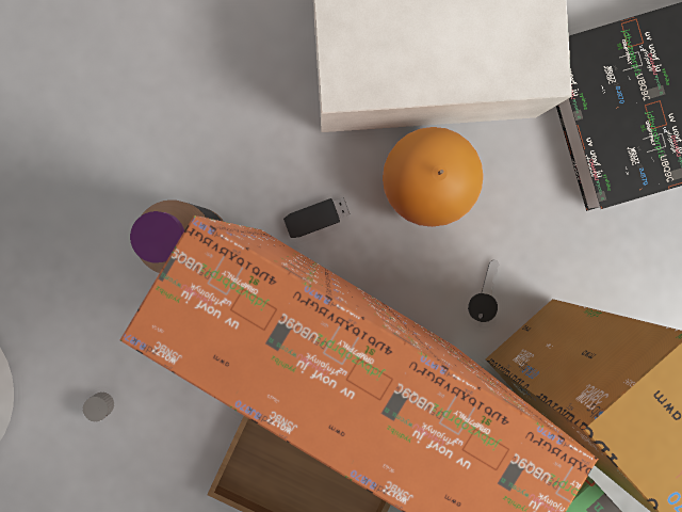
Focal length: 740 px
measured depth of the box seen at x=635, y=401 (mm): 365
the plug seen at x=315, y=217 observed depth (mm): 569
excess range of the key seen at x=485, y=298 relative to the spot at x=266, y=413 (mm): 301
